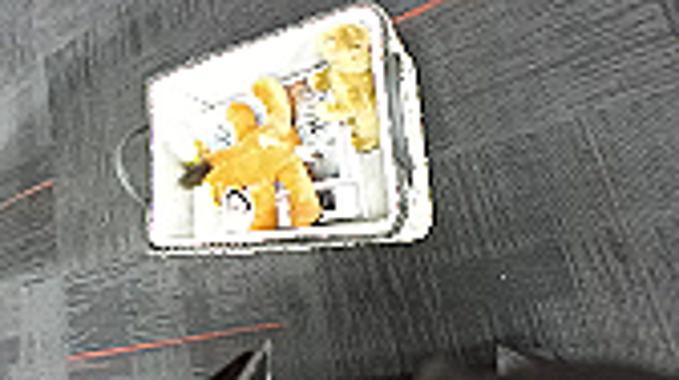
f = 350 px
> I need the actual distance from point (x=527, y=95) to point (x=228, y=309), not the on-screen one.
About 61.5 cm apart.
> I need the actual distance from point (x=212, y=313) to point (x=567, y=171), not the on-screen one.
About 63.9 cm apart.
> I need the actual distance from point (x=369, y=220) to point (x=616, y=139), not the on-screen one.
About 33.9 cm apart.
> How far is point (x=616, y=139) from where the picture was taken?
It's 44.8 cm away.
> Which lies at the greater depth: point (x=228, y=309) or point (x=567, y=171)?
Point (x=228, y=309) is the farther one.
> Figure out whether point (x=212, y=313) or point (x=527, y=95) is nearer the camera.
Point (x=527, y=95) sits closer.
